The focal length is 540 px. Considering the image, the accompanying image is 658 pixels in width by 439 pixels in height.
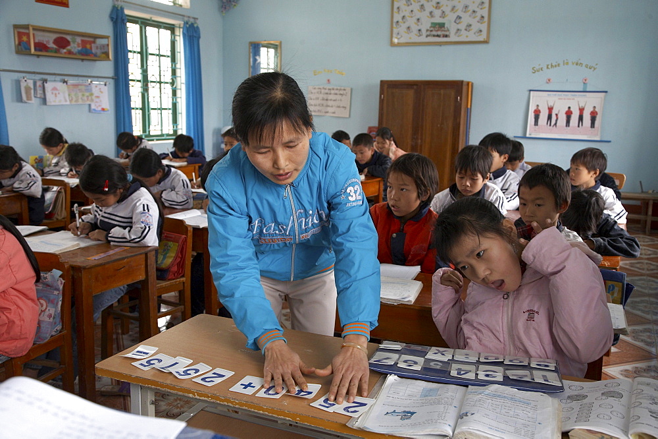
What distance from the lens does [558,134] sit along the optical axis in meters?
6.64

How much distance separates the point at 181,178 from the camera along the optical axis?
3801 mm

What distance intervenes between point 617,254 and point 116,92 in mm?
6194

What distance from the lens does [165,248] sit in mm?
2746

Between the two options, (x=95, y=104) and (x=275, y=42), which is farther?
(x=275, y=42)

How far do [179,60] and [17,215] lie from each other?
4587 mm

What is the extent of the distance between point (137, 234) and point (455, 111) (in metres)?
5.21

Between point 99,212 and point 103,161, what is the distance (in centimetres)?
28

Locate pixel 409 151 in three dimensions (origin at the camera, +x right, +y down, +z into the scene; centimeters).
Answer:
(106, -89, 708)

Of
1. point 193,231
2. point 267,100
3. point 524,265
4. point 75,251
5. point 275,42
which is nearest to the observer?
point 267,100

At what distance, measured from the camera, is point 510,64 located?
6.86 metres

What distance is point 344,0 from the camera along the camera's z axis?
307 inches

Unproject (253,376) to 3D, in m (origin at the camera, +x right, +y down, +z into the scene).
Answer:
(-0.15, 0.32, 1.10)

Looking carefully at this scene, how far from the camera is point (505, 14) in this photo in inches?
268

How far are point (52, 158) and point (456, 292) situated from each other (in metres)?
5.25

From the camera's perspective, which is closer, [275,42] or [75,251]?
[75,251]

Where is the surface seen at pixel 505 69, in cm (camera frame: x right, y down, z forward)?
(226, -191, 689)

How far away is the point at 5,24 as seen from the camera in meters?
5.57

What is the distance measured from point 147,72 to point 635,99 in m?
6.19

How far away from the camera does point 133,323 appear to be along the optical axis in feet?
10.3

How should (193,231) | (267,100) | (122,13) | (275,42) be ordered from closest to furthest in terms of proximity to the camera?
(267,100), (193,231), (122,13), (275,42)

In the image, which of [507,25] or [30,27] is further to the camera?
[507,25]

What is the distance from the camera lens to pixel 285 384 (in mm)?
1048
